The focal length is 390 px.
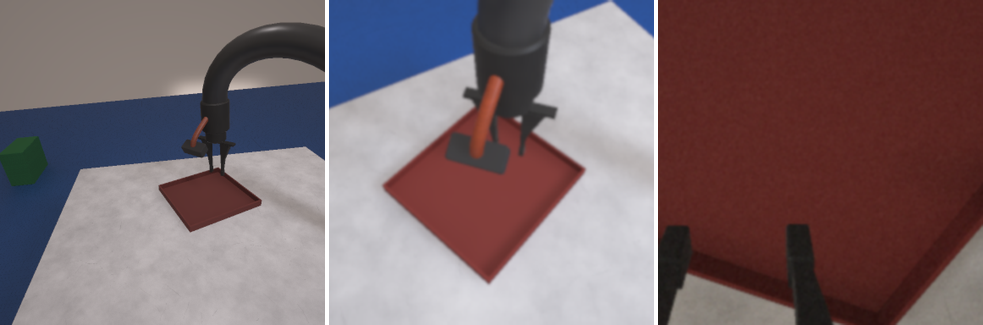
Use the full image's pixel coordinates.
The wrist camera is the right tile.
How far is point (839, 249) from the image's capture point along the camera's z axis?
242mm

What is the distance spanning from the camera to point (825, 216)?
23.0 cm

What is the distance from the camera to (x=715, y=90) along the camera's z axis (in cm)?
18.9

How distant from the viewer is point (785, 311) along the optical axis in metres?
0.27

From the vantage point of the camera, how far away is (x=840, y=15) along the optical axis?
179 millimetres

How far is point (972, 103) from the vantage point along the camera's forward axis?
0.20 meters

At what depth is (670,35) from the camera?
175 mm
